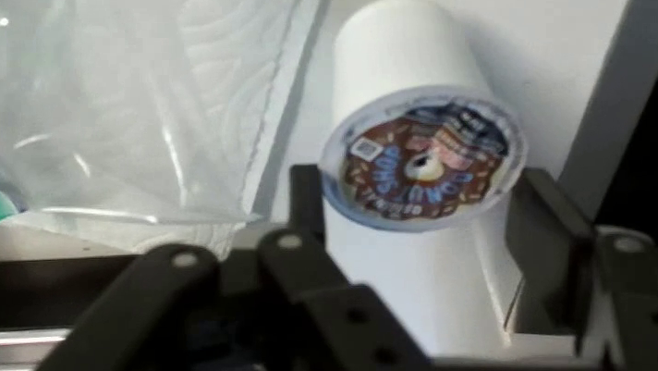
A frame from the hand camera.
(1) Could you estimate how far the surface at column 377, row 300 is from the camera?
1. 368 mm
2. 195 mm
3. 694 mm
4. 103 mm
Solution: 4
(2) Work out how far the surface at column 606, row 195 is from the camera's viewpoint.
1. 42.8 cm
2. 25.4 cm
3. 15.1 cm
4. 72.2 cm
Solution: 2
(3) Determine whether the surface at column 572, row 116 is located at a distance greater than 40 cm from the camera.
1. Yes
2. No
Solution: 2
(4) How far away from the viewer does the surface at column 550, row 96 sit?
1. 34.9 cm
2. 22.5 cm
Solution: 2
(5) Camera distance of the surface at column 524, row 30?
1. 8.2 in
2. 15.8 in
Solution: 1
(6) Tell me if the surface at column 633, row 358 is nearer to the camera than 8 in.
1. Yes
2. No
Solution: 1
